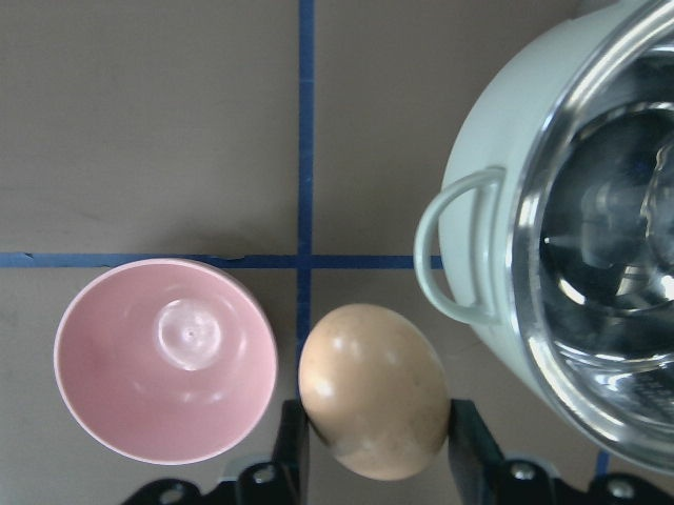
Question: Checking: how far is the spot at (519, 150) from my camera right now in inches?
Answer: I'd estimate 8.6 inches.

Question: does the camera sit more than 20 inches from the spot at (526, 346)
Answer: no

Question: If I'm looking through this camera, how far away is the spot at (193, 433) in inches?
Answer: It's 12.7 inches away.

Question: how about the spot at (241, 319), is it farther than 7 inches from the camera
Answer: yes

